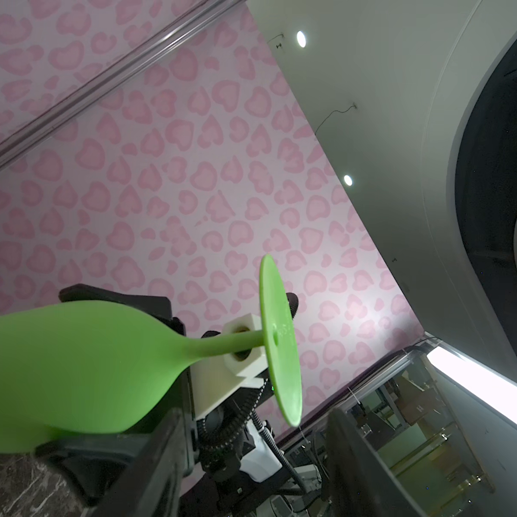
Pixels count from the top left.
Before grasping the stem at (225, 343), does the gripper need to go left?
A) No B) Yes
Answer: B
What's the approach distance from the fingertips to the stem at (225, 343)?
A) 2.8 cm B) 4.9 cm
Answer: B
